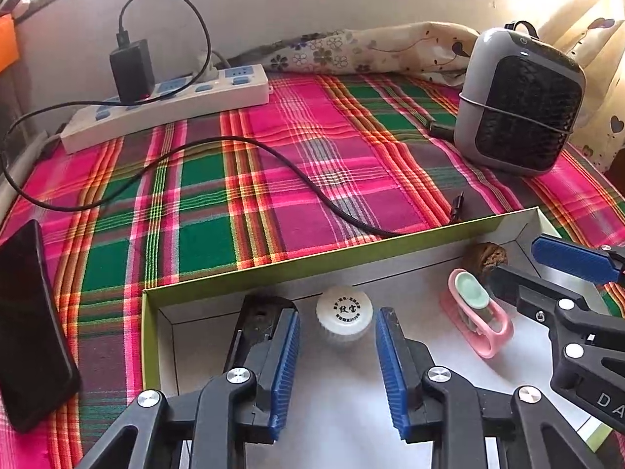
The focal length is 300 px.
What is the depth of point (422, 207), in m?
0.217
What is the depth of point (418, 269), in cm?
17.5
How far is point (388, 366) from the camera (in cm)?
9.1
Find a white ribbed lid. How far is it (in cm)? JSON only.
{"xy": [343, 306], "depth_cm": 14.0}
